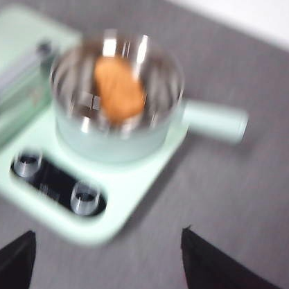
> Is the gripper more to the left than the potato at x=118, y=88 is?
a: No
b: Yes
b
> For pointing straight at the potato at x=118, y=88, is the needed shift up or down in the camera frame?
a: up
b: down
a
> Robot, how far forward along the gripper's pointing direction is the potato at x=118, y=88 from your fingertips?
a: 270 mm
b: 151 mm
a
